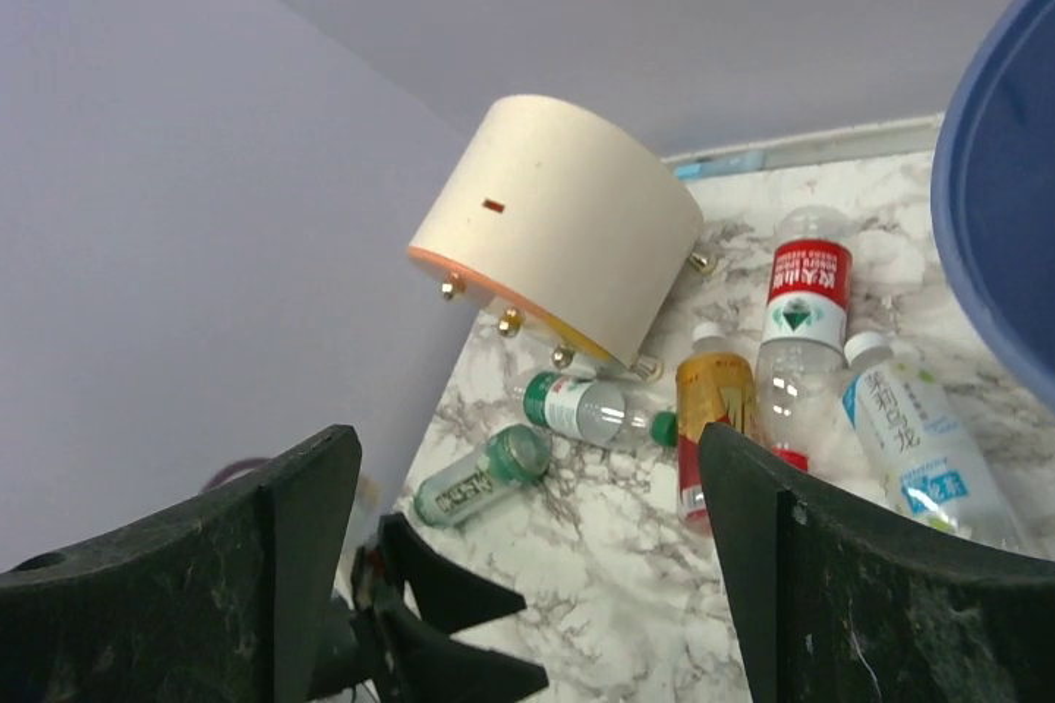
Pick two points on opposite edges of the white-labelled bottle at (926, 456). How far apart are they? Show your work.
Physical size ~ 5.9 cm
Edge pixels: (883, 483), (968, 432)
Size in the image = sqrt((968 - 883)**2 + (483 - 432)**2) = 99 px
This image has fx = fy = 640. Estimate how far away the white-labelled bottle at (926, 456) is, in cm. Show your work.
Distance = focal length * physical size / size in the image = 640 * 5.9 / 99 = 38.1 cm
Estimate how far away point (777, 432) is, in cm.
49.0
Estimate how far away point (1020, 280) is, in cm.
22.3
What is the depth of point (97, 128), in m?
0.700
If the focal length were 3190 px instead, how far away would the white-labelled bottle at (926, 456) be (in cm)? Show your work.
Distance = focal length * physical size / size in the image = 3190 * 5.9 / 99 = 190.1 cm
